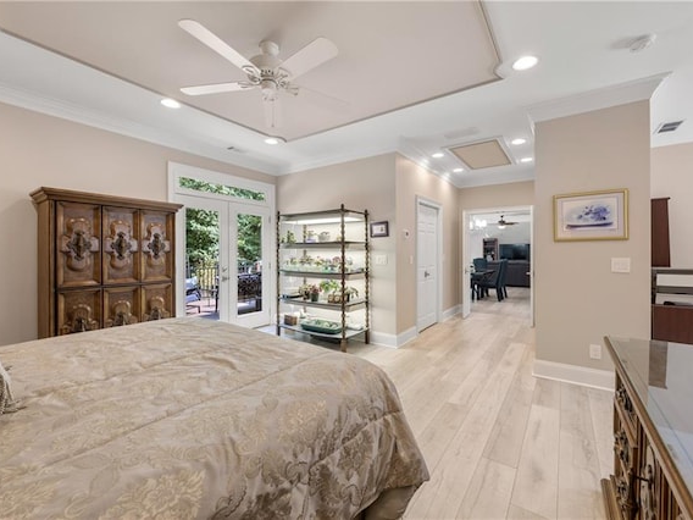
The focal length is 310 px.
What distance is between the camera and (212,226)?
4450mm

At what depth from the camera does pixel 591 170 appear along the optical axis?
281cm

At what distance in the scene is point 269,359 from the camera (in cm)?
142

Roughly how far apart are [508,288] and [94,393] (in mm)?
11467

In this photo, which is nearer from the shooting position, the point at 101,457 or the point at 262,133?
the point at 101,457

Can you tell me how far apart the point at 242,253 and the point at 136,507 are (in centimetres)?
440

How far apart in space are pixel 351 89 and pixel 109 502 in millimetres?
2922

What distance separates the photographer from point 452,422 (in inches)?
90.1

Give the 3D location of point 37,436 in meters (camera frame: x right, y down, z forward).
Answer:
(-0.81, 0.46, 0.85)

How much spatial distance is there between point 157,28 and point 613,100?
3630mm

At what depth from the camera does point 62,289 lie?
2.69 meters

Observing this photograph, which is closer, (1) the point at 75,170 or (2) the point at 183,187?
(1) the point at 75,170

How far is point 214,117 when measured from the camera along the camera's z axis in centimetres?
338

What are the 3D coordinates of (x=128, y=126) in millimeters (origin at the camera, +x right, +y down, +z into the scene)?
(-2391, -1470, 3508)

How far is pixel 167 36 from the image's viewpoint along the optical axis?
2.09 m

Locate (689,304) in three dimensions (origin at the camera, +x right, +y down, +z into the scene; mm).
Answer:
(3160, 410, 2762)

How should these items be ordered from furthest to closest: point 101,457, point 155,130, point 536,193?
point 155,130, point 536,193, point 101,457

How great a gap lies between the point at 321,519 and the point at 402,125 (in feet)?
11.6

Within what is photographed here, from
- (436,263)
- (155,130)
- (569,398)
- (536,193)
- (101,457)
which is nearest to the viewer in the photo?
(101,457)

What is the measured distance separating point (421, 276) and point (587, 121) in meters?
2.76

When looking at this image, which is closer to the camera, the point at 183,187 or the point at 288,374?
the point at 288,374

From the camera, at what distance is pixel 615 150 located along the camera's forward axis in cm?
271

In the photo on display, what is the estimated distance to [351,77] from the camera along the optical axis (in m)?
2.53
